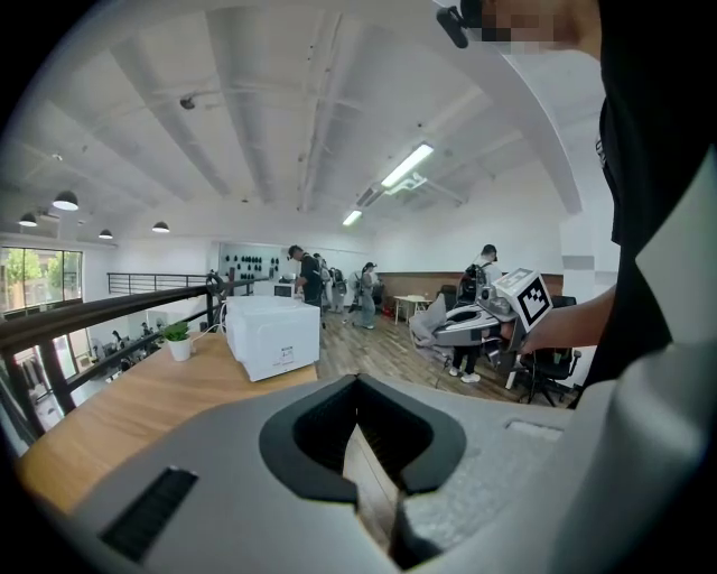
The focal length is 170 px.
How far does the white box located at column 272, row 334 lie from the point of view of this shot?
about 55 centimeters

How far does the point at column 412, row 225 lie from the point of view of this shot?
about 434 centimeters

How far does the point at column 392, row 364 lie from the point of view of this shot?
about 224 centimeters

How far does the point at column 201, row 298 lie from the point of view of this shot?
about 340 centimeters

